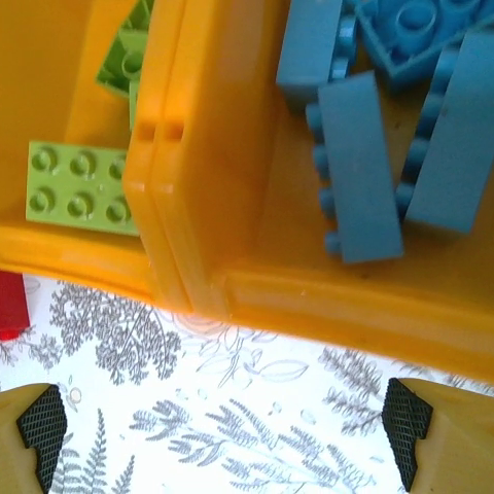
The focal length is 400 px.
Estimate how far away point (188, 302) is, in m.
0.147
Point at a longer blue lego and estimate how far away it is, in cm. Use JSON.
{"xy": [478, 77], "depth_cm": 12.4}
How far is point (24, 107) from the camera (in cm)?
19.3
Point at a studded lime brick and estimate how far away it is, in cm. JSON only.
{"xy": [75, 180], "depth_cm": 15.6}
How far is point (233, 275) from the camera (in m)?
0.133
